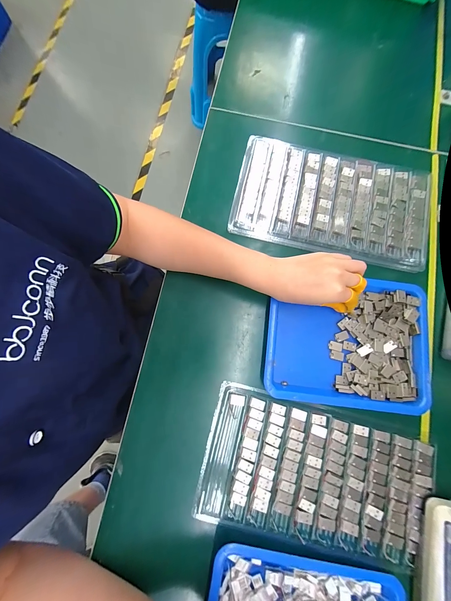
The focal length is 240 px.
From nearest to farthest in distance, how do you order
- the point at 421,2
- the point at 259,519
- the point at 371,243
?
1. the point at 259,519
2. the point at 371,243
3. the point at 421,2

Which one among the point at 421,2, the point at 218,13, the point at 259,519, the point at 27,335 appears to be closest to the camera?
the point at 27,335

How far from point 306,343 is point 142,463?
277mm

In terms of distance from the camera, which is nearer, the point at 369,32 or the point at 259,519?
the point at 259,519

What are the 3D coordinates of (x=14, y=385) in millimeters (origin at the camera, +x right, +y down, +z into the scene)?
(-146, 59, 165)

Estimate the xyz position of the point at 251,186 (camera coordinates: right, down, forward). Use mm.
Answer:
(40, -174, 365)

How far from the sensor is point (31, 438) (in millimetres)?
183

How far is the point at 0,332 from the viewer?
15.6cm

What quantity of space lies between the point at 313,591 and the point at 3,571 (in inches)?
13.59

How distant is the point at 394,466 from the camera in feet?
1.010

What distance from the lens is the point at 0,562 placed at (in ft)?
0.866

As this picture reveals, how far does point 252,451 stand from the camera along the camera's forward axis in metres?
0.307

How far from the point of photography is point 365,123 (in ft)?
1.515

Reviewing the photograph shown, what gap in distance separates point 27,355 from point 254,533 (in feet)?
1.055

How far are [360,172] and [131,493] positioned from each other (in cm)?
56.6

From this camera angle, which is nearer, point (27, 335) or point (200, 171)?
point (27, 335)

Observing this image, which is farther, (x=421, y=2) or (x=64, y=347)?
(x=421, y=2)

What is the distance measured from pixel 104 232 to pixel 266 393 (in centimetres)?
28.1

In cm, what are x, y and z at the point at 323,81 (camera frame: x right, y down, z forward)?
(20.1, -45.3, 49.2)

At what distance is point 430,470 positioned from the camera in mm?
307

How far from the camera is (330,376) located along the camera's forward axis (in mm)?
329

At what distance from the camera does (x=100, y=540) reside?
29.1 cm

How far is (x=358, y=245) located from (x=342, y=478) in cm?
31.6
